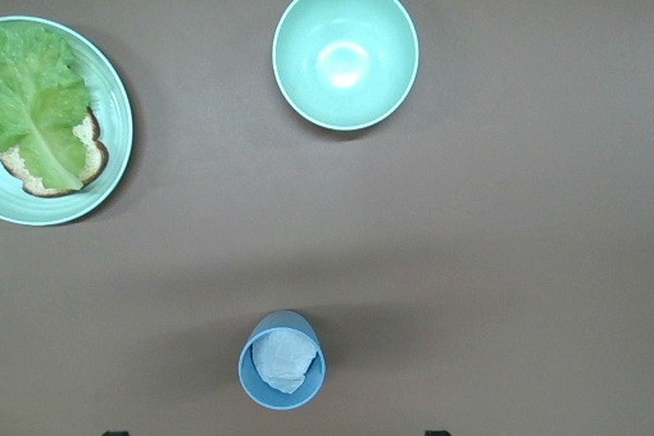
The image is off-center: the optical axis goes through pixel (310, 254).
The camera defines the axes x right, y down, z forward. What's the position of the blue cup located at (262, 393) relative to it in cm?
(-4.7, 13.4, 48.2)
